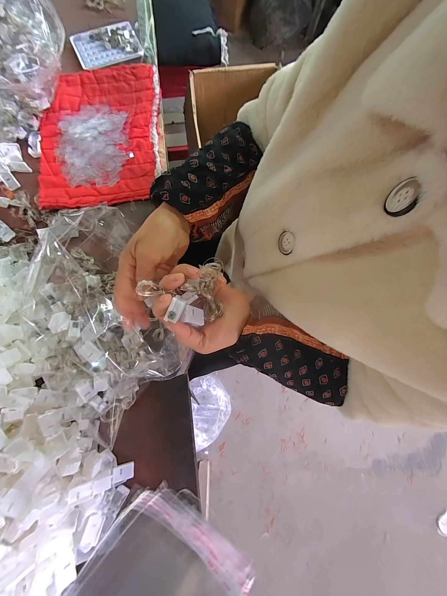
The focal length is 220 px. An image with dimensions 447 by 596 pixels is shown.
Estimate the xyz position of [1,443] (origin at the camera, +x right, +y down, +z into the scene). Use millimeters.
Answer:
(-247, 159, 248)

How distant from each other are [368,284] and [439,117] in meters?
0.111

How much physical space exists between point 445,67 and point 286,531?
4.767ft

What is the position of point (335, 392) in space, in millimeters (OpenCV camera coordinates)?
(150, 123, 294)

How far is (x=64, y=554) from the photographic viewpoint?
0.917 ft

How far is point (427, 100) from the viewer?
10.9 centimetres

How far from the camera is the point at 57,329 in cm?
28.9

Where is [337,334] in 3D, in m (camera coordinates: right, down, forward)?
(0.107, 0.033, 0.203)

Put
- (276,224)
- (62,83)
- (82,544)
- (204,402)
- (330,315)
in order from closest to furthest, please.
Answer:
(330,315)
(276,224)
(82,544)
(62,83)
(204,402)

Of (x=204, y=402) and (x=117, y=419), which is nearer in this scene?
(x=117, y=419)

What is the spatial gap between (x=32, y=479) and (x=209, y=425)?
0.727 metres

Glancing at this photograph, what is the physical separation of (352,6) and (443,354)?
0.248 m

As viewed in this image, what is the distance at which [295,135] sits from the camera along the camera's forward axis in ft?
0.684

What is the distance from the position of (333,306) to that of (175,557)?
1.294 ft

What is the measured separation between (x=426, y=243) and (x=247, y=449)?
1.111 metres

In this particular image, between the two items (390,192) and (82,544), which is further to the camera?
(82,544)

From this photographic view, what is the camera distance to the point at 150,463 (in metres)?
0.327

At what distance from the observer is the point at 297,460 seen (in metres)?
1.017

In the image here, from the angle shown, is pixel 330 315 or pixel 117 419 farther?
pixel 117 419

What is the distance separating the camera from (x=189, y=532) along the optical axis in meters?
0.314

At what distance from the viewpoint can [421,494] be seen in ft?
3.545

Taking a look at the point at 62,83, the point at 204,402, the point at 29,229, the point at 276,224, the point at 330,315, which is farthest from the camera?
the point at 204,402

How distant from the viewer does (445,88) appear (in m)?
0.105
